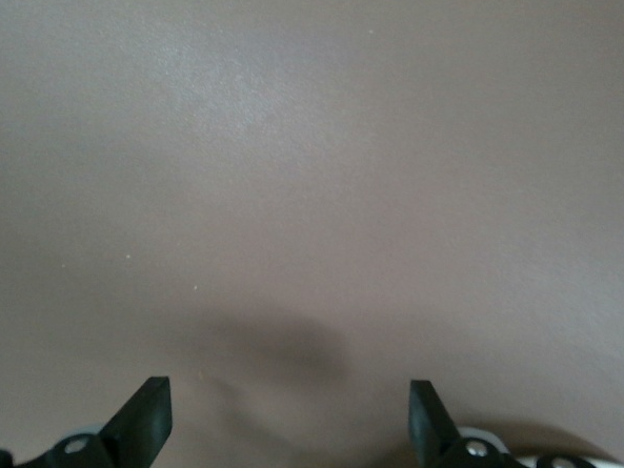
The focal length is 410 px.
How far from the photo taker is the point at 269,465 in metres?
0.187

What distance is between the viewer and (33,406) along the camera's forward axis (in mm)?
189

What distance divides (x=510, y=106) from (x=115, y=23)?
0.184m

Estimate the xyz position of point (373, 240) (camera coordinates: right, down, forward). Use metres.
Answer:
(0.028, 0.003, 0.186)

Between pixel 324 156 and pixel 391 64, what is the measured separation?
5.2 cm

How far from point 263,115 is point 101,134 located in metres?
0.075

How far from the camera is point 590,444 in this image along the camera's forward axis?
183 mm

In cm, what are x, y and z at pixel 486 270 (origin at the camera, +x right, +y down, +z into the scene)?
(8.0, 1.7, 18.4)

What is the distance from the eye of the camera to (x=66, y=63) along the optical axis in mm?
188

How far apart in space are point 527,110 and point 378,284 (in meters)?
0.105

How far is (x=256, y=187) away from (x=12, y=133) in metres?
0.115

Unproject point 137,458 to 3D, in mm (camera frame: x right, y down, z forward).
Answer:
(-53, 68, 122)

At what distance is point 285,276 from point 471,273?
8.5cm

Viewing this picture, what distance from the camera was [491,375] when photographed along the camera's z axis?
0.184 meters

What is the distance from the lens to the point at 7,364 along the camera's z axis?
189 mm

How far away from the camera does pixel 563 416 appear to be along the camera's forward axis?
184 mm

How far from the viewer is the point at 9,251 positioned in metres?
0.189

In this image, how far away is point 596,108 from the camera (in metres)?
0.183
